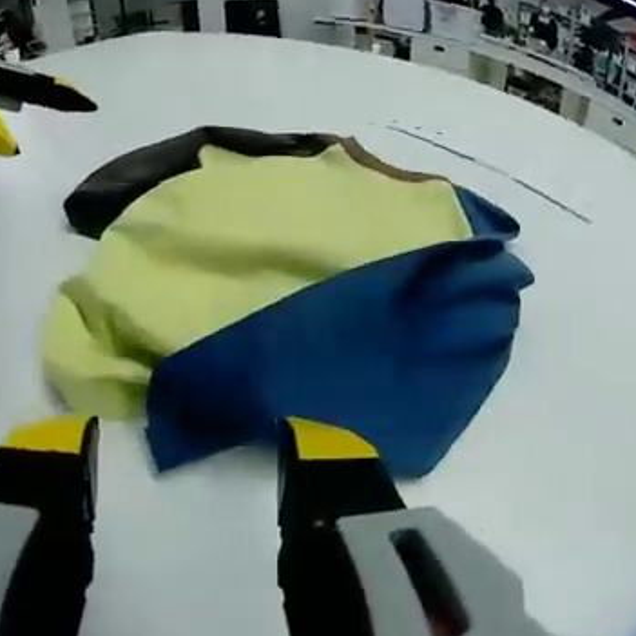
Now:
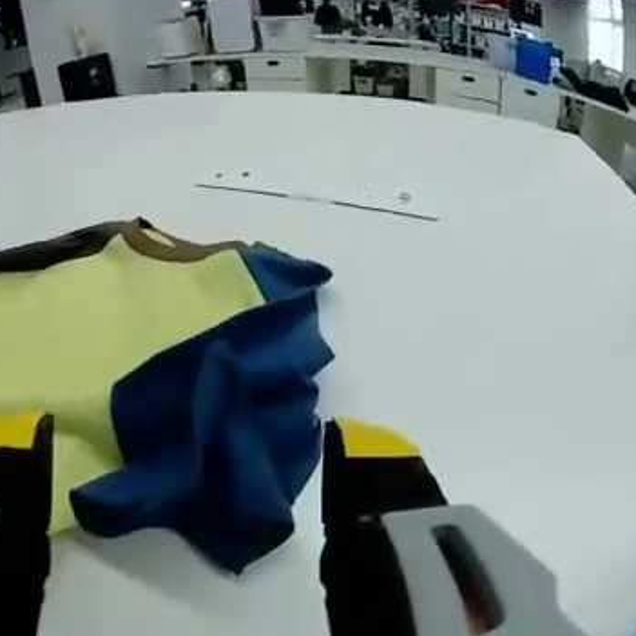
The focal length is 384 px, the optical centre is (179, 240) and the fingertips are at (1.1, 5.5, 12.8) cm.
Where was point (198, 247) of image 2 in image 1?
[410, 172]
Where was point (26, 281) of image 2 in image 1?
[245, 160]
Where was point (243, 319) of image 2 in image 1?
[456, 245]
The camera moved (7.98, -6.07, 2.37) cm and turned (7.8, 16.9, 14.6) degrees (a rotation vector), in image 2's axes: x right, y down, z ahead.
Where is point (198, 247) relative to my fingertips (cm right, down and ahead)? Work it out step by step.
In image 1: (410, 172)
Lens distortion: too large to triangulate
Depth: about 32.2 cm
Right of the camera = (x - centre x) * depth / focal length = (198 - 179) * 32.2 / 384 = 1.6 cm
Down from the camera = (y - centre y) * depth / focal length = (247 - 240) * 32.2 / 384 = 0.6 cm
Offset = (right, down, depth) - fingertips = (1.6, 0.6, 32.2) - (1.1, 5.5, 12.8) = (0.5, -4.9, 19.4) cm
Between the fingers? no
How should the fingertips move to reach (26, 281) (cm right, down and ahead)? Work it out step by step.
In image 1: (245, 160)
Lens distortion: too large to triangulate
Depth: about 31.8 cm
Right of the camera: about -13.6 cm
Down from the camera: about 3.7 cm
Offset = (right, down, depth) - fingertips = (-13.6, 3.7, 31.8) - (1.1, 5.5, 12.8) = (-14.7, -1.8, 19.0) cm
Between the fingers? no
